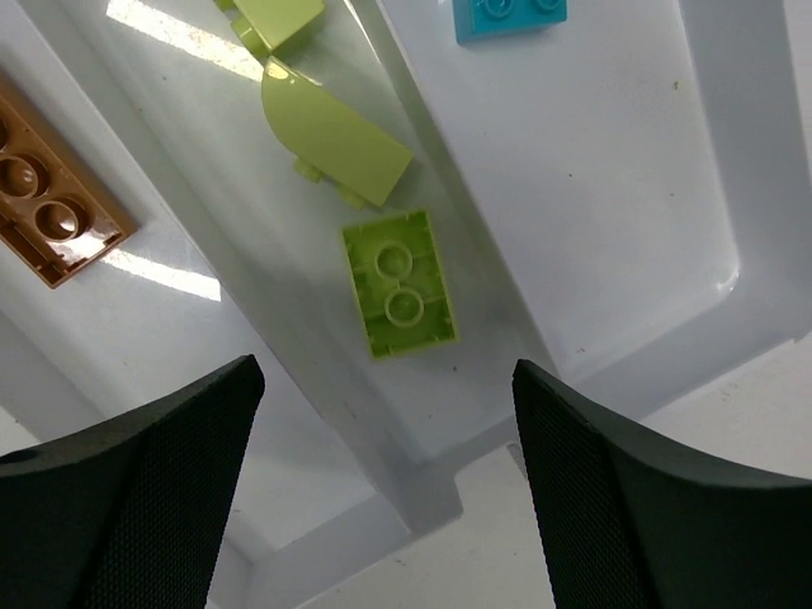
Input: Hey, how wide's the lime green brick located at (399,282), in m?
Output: That'd be about 0.030 m.
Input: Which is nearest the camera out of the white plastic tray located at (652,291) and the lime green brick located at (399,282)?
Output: It looks like the lime green brick is nearer.
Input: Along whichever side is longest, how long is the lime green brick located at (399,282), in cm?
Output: I'd guess 4.7 cm.
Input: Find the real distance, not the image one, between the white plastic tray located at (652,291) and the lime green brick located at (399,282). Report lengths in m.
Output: Straight line: 0.119 m.
